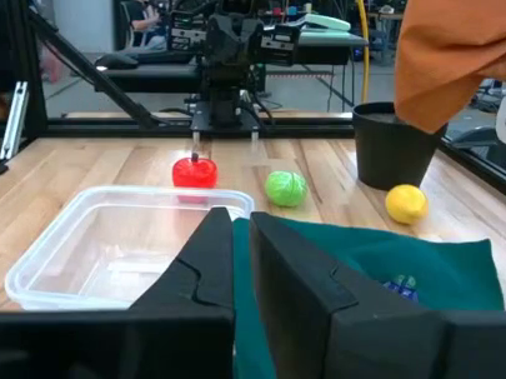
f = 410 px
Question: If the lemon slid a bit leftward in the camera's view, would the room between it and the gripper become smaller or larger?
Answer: Smaller.

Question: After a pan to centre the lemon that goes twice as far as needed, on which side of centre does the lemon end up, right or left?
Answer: Left.

